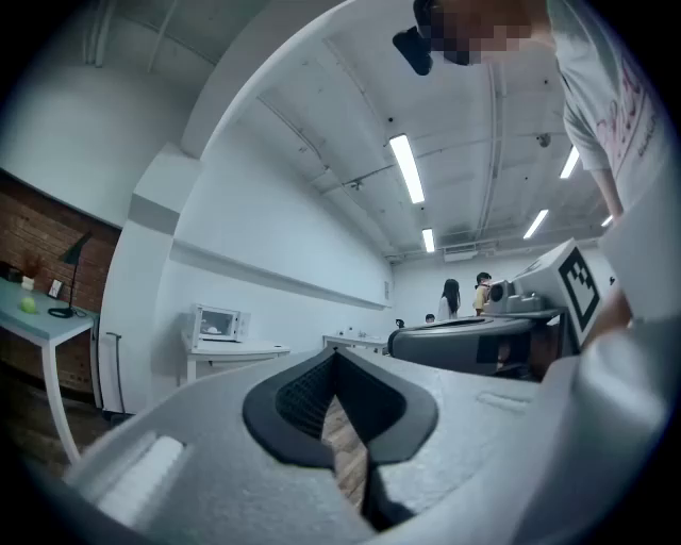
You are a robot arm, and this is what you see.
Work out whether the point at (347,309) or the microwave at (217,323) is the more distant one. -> The point at (347,309)
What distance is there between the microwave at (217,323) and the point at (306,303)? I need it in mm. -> 1325mm
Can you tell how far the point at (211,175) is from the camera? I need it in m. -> 1.166m
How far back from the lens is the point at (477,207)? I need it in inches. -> 111.2in
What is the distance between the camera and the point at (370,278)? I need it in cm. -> 388.8cm
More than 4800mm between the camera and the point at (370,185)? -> No
